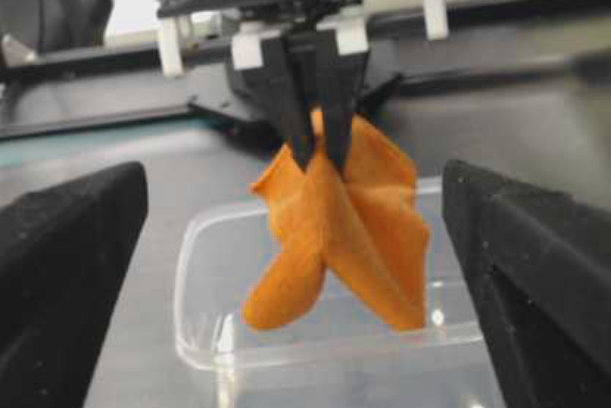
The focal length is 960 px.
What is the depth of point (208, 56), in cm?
88.9
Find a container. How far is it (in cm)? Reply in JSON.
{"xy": [334, 377], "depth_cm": 46.1}
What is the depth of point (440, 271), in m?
0.586
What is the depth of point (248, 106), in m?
0.798
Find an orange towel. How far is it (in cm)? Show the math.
Location: (355, 224)
Opposite edges: (270, 220), (427, 228)
Size in pixels = sqrt((427 - 270)**2 + (228 - 220)**2) = 157 px
Real size ~ 7.2 cm
Depth = focal length * real size / size in pixels = 960 * 7.2 / 157 = 44.0 cm
